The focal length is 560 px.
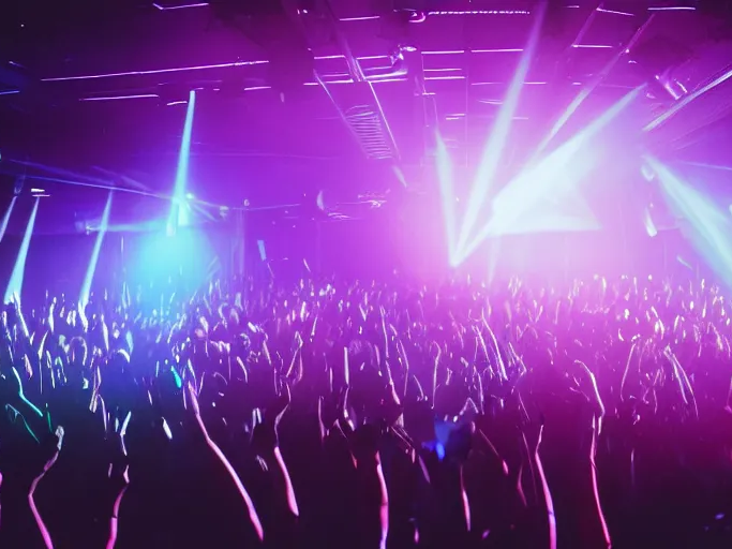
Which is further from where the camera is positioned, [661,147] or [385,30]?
[661,147]

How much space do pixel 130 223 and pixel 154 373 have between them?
8014 millimetres

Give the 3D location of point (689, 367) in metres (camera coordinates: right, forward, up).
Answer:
(2.13, 3.62, -0.61)

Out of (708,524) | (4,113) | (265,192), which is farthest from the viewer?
(265,192)

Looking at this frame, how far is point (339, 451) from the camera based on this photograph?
10.0ft

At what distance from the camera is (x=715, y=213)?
928 cm

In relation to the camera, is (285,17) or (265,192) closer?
(285,17)

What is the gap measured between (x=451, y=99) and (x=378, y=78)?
1460 mm

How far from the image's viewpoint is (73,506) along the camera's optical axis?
2.92 m

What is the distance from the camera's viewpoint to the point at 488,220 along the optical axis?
1303 centimetres

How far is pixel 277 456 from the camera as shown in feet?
9.43

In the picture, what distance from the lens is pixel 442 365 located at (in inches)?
161

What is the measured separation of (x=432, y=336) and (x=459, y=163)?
753 cm

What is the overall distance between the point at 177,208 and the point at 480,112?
631 cm

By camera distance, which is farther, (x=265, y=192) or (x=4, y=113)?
(x=265, y=192)

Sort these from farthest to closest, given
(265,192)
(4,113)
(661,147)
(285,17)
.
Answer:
(265,192) > (661,147) > (4,113) > (285,17)

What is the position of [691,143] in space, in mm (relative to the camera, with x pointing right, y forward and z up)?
(4815, 8121, 1940)

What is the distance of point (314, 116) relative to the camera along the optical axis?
8073 millimetres

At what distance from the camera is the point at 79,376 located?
3857mm

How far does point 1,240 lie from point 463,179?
883cm

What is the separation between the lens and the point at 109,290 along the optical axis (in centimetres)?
1097

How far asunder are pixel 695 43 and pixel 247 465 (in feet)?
17.2

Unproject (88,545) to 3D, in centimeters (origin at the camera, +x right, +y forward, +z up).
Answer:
(-130, 264, -127)
